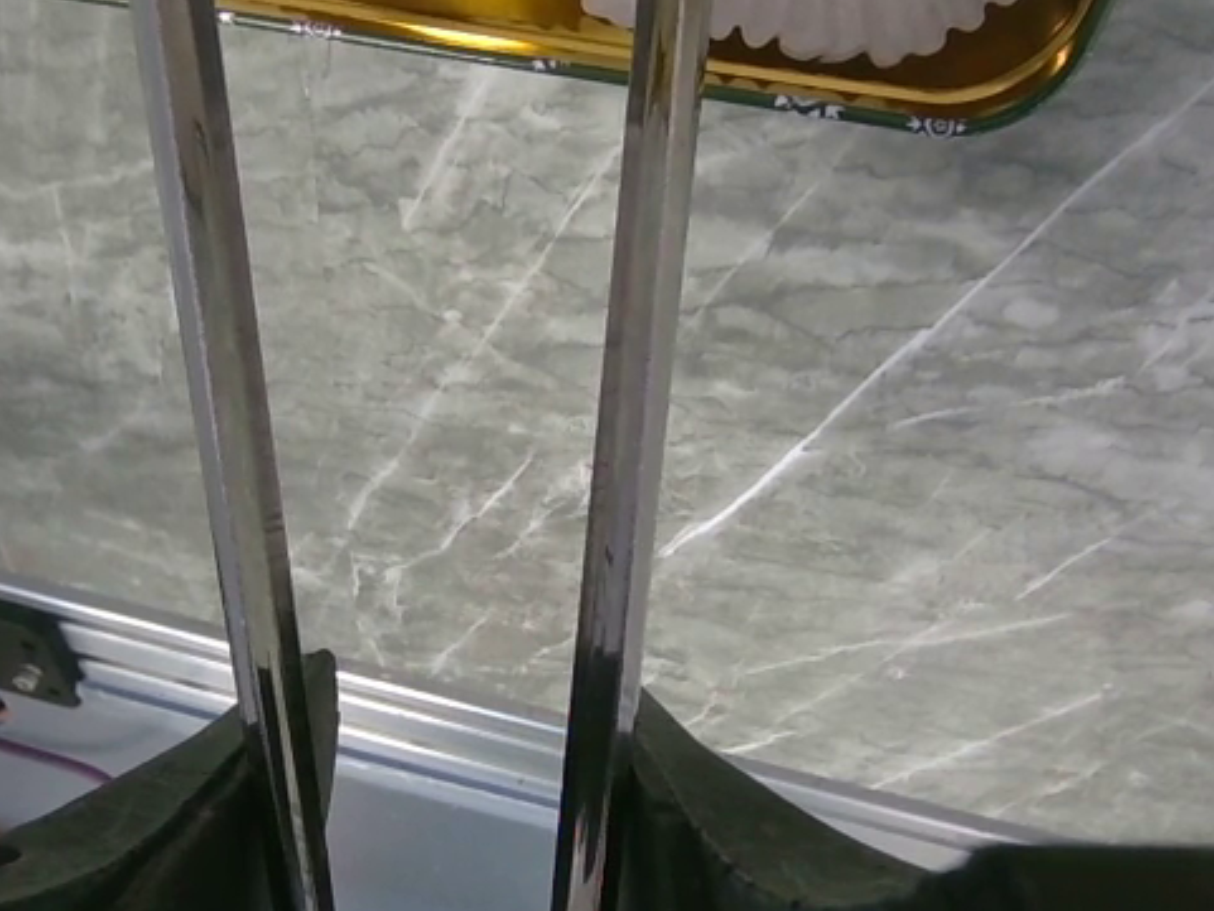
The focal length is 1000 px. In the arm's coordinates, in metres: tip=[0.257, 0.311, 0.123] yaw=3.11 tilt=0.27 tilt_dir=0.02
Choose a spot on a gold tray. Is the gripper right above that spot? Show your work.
Gold tray: at (475, 6)
Going straight down, the gripper lands at: (601, 266)
Error right in the image ≈ -0.012 m
Error up in the image ≈ 0.072 m
Image right, in the arm's axes = (cos(yaw), sin(yaw)) = (cos(3.11), sin(3.11)) = (-1.000, 0.032)
Image up, in the arm's axes = (-sin(yaw), cos(yaw)) = (-0.032, -1.000)
Move = error right × image right + error up × image up = -0.012 × (-1.000, 0.032) + 0.072 × (-0.032, -1.000) = (0.010, -0.072) m
New position = tip + move = (0.257, 0.311) + (0.010, -0.072) = (0.267, 0.239) m
Length of the move = √(0.010² + (-0.072)²) = 0.073 m
Lined up (within 0.02 m)? 0.073 ≥ 0.02, so no
